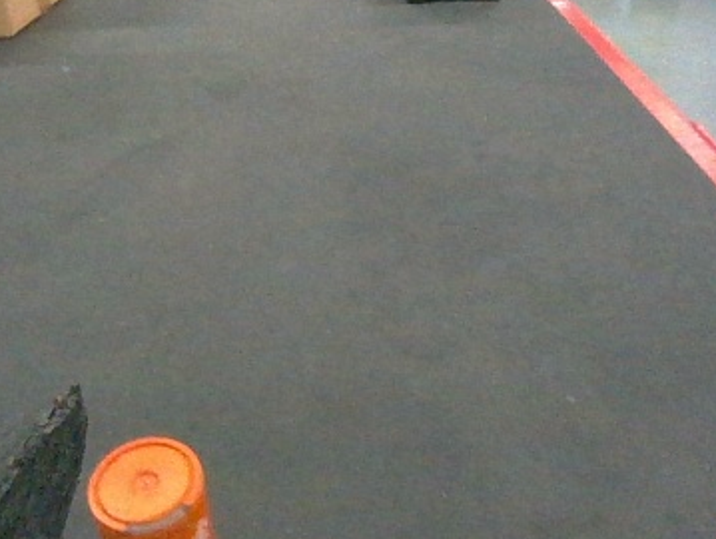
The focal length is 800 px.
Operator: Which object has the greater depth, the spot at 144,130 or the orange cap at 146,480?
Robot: The spot at 144,130.
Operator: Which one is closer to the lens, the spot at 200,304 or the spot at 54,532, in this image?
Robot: The spot at 54,532.
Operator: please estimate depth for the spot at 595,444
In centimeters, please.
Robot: 44.9 centimeters.
